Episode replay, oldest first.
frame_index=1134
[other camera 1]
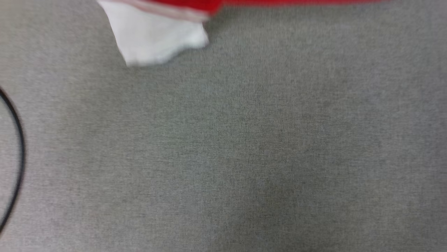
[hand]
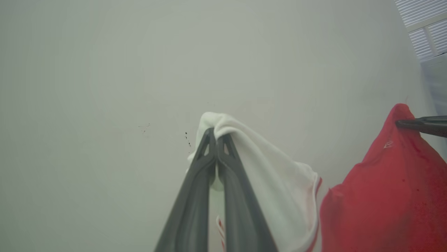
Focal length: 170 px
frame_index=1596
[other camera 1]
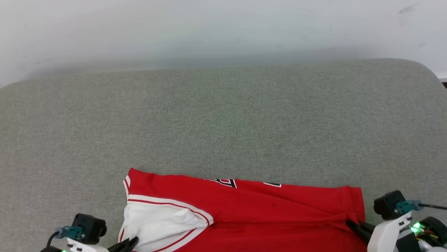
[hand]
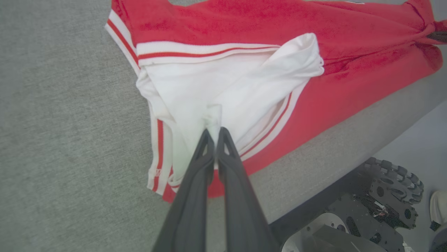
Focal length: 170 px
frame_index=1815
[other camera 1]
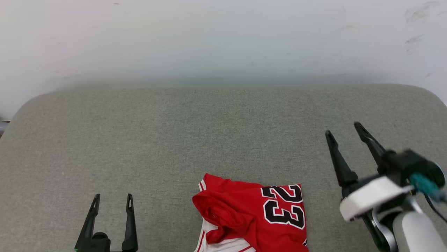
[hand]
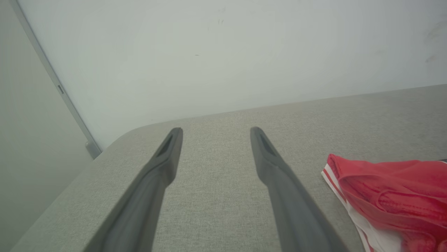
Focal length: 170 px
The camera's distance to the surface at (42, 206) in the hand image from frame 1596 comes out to 12 centimeters.
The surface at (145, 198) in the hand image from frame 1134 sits 37 centimeters from the camera.
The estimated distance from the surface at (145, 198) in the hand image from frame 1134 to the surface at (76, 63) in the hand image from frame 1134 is 41 centimeters.
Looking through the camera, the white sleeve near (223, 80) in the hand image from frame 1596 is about 15 centimeters away.
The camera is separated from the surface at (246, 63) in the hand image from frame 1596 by 16 centimeters.
